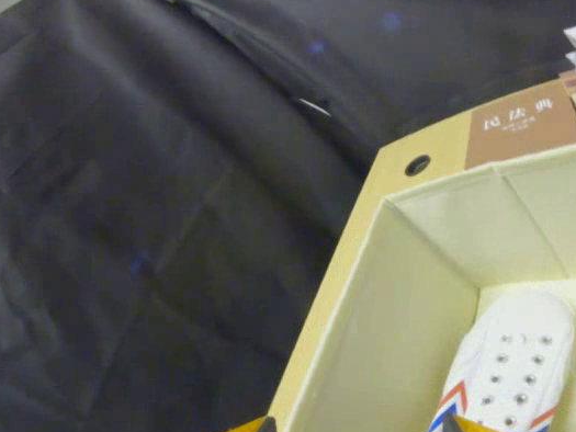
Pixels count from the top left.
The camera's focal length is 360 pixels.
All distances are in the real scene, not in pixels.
- Measure the spot at <430, 87> to the spot at <352, 104>, straight line. No need to be exact. Tell me briefly.
- About 8 inches, straight-line.
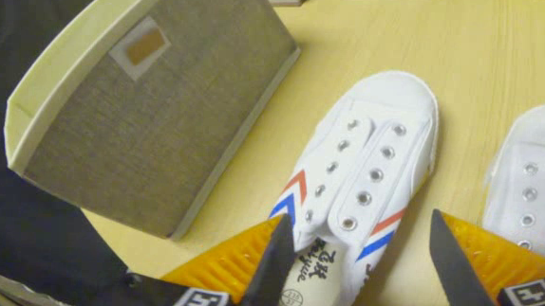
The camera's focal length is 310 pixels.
- Measure the spot at <209, 85> to the spot at <483, 98>, straight line. No need to be exact. Tell me briefly.
- About 10 inches, straight-line.
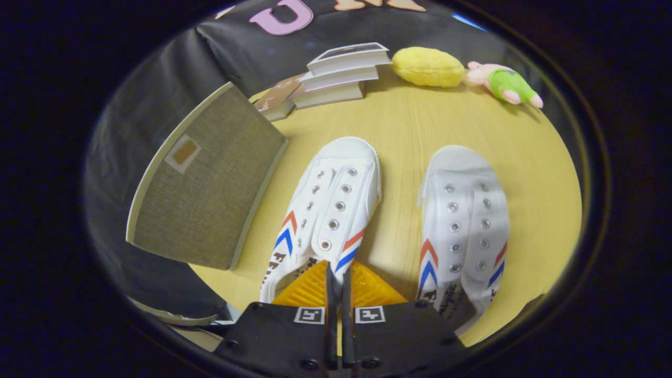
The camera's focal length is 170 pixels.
- Measure the spot at <396, 75> to the spot at <385, 171>, straight line. No need to be exact. Tell me briefly.
- About 13 inches, straight-line.
